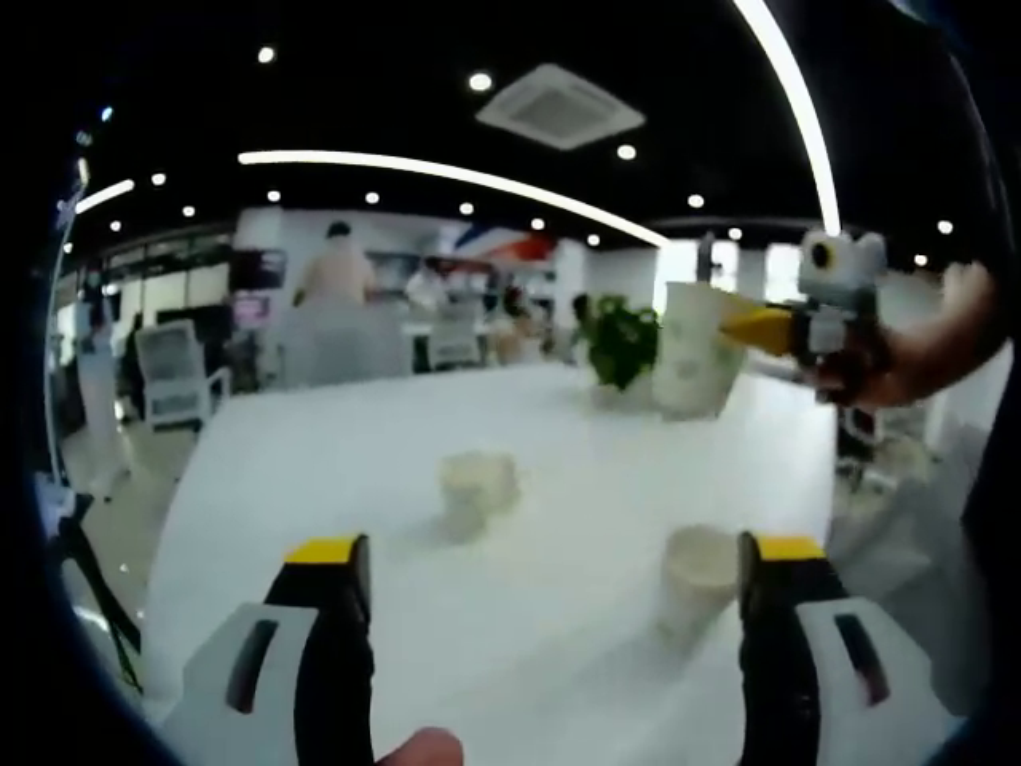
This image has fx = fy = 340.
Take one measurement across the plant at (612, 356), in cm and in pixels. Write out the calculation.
Real size ≈ 21.1 cm
Edges: (602, 383), (632, 311)
Apparent size = √((632 − 602)² + (383 − 311)²) = 78 px
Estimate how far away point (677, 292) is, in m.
0.20
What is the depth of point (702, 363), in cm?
19.3
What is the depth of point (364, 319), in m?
1.01
